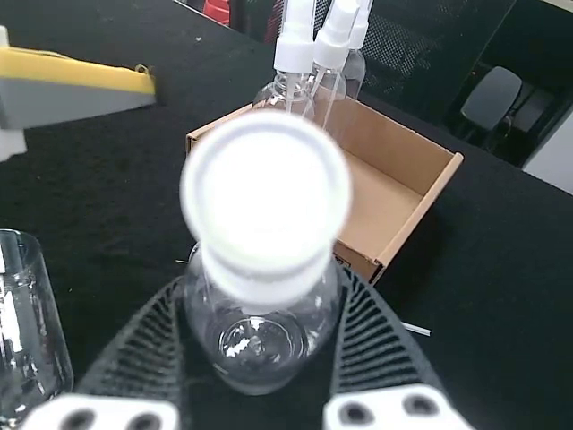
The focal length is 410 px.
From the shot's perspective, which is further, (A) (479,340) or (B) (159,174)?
(B) (159,174)

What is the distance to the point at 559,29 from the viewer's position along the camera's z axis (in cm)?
116.0

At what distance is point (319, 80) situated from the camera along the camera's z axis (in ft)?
0.90

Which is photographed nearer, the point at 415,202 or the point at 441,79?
the point at 415,202

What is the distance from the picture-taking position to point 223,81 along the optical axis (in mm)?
409

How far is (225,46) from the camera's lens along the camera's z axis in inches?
17.99

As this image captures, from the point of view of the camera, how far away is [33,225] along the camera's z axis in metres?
0.26

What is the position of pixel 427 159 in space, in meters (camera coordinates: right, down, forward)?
(0.118, -0.041, 0.329)

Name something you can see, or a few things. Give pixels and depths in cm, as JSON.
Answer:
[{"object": "bottle", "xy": [261, 268], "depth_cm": 7.6}]

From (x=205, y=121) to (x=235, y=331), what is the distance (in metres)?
0.29

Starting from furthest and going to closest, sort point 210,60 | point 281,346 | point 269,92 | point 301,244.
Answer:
point 210,60
point 269,92
point 281,346
point 301,244

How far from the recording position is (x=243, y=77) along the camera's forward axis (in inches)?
16.53

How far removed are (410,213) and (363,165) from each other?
62 millimetres

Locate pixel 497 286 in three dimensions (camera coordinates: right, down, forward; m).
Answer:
(0.155, 0.054, 0.293)

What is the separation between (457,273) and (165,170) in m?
0.23

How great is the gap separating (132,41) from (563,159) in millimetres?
1437

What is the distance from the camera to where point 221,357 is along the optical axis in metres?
0.10

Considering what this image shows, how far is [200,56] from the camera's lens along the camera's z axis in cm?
43.4
